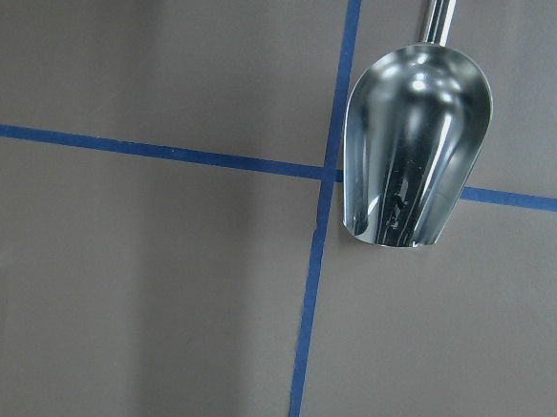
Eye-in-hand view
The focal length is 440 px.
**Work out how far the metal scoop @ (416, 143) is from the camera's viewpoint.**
31.3cm

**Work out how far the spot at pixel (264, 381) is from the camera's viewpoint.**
35.9cm

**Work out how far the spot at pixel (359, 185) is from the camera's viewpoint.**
32.7cm

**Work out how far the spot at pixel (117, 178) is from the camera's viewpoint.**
35.6cm

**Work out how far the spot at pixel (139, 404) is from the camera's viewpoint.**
36.5cm

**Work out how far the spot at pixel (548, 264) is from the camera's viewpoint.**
34.3cm

